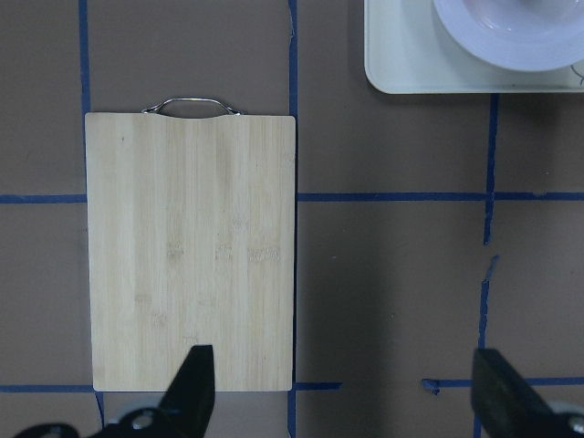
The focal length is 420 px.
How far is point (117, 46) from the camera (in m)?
0.49
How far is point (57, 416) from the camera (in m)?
0.54
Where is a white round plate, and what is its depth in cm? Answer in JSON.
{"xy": [524, 36], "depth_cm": 50.1}
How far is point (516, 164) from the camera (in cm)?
51.7
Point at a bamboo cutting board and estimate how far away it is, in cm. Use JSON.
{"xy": [192, 196], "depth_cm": 50.5}
